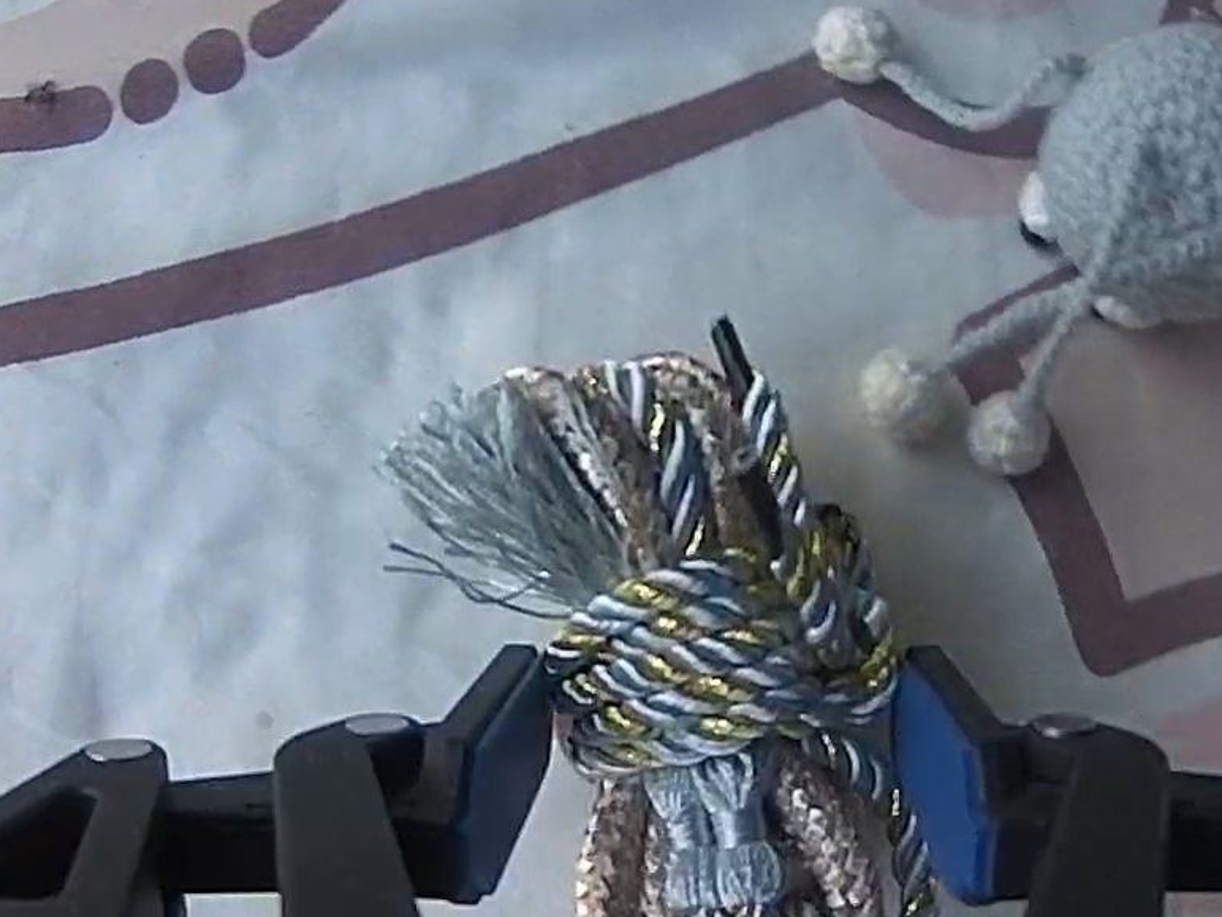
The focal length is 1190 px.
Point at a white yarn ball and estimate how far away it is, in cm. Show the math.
Location: (904, 398)
Endpoints: (861, 378), (955, 421)
Apparent size = √((955 - 861)² + (421 - 378)²) = 103 px
Actual size ≈ 1.8 cm
Distance = focal length · actual size / apparent size = 1190 · 1.8 / 103 = 20.8 cm
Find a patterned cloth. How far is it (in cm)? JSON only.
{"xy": [174, 27], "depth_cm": 20.3}
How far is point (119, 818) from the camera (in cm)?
8.2
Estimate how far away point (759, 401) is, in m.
0.15
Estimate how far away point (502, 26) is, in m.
0.21
